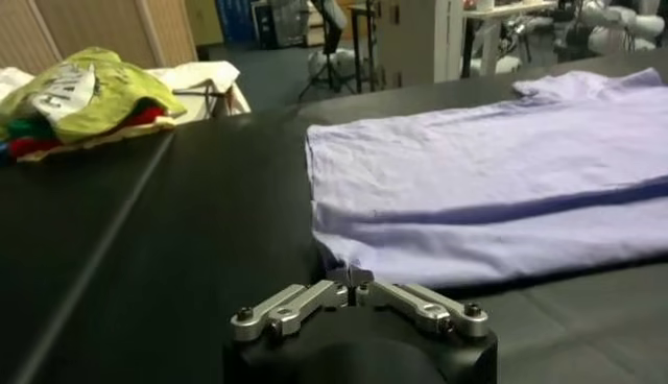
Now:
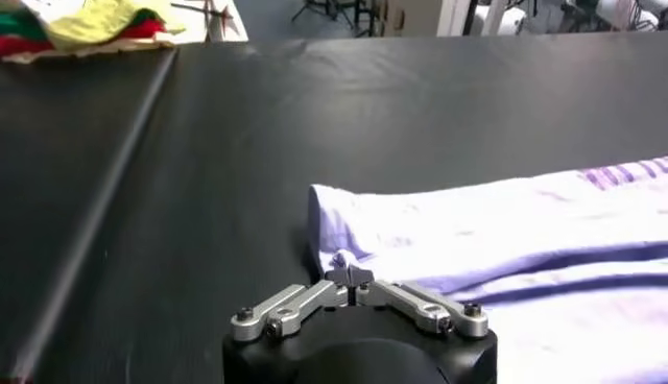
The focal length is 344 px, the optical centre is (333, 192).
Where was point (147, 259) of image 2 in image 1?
[119, 344]
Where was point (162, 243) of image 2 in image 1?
[137, 324]
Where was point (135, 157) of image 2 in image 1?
[122, 234]
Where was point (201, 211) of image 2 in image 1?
[184, 283]
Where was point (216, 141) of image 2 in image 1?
[206, 208]
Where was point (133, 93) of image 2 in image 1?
[130, 173]
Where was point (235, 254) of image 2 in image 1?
[216, 327]
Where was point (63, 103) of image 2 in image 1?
[62, 191]
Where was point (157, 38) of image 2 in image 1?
[157, 121]
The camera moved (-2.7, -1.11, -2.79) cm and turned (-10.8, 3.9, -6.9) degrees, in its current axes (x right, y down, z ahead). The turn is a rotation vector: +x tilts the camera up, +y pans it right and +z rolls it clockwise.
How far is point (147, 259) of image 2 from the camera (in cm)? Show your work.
Same point in image 1: (119, 344)
Lens distortion: small
Corrected for the turn = (119, 344) rotated by (10.8, -3.9, 6.9) degrees = (86, 250)
Disparity in x = 86 - 147 = -61 px
Pixels from centre = 86 - 333 = -247 px
Depth = (focal length × move right - pixels from centre × move ahead) / disparity = (344 × (-2.7) - (-247) × (-2.79)) / (-61) = (-928.8 - 689.13) / (-61) = -1617.93 / (-61) = 26.5 cm
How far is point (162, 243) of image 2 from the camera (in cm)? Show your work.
Same point in image 1: (137, 324)
Lens distortion: small
Corrected for the turn = (137, 324) rotated by (10.8, -3.9, 6.9) degrees = (104, 233)
Disparity in x = 104 - 162 = -58 px
Pixels from centre = 104 - 333 = -229 px
Depth = (focal length × move right - pixels from centre × move ahead) / disparity = (344 × (-2.7) - (-229) × (-2.79)) / (-58) = (-928.8 - 638.91) / (-58) = -1567.71 / (-58) = 27.0 cm
